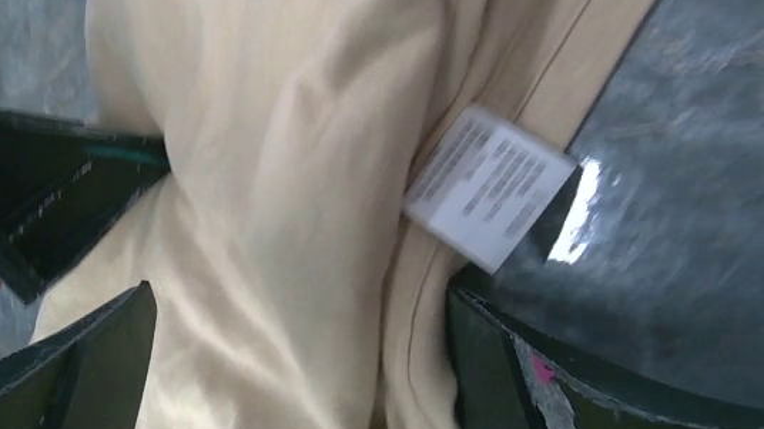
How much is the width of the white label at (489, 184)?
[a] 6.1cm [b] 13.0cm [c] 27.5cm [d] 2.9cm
d

